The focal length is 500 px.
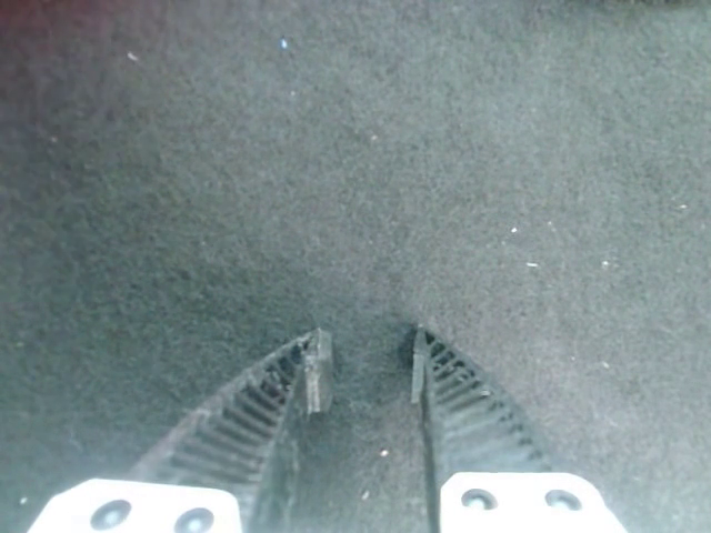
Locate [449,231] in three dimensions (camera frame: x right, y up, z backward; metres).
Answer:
(0.022, 0.010, -0.137)

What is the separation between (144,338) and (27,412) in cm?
3.3

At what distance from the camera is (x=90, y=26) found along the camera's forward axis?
12.8cm

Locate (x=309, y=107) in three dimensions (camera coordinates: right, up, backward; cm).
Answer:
(-1.6, 4.3, -13.4)

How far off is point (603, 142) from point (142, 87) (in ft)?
0.411

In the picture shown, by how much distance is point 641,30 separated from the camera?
0.137 meters

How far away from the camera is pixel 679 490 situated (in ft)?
0.458

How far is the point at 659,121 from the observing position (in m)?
0.137

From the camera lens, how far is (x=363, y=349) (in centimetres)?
13.3

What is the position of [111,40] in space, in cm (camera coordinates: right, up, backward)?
(-6.6, 5.8, -12.8)

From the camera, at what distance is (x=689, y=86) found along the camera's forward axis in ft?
0.454

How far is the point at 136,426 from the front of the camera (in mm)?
126

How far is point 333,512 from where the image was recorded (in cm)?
13.1

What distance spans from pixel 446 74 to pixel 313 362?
85mm

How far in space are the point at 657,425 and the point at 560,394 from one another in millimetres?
29

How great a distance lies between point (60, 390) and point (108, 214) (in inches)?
1.77

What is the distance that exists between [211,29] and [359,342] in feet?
0.298

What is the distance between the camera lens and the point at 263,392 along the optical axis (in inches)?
4.31
